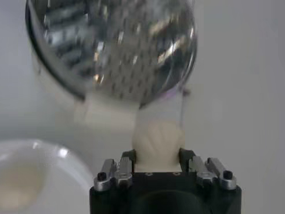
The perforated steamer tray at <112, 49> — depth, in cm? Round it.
Maybe 36 cm.

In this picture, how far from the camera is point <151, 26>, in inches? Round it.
Maybe 16 in.

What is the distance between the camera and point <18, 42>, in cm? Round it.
42 cm or so.

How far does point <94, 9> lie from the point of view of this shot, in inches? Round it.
It's 14 in away.

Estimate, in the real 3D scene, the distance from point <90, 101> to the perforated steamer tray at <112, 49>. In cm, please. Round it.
Roughly 13 cm in a straight line.

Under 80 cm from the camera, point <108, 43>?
Yep

